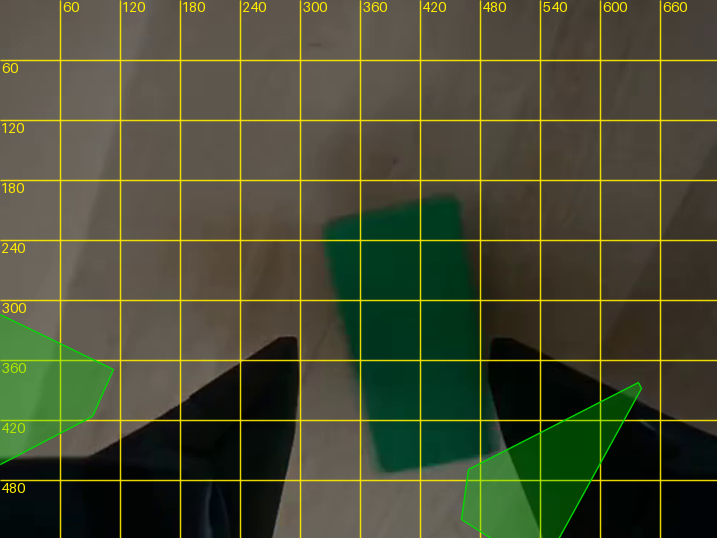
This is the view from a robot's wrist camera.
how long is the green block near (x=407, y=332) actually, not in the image Around 65 mm.
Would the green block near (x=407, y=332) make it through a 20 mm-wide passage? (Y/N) N.
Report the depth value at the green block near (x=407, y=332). Around 113 mm.
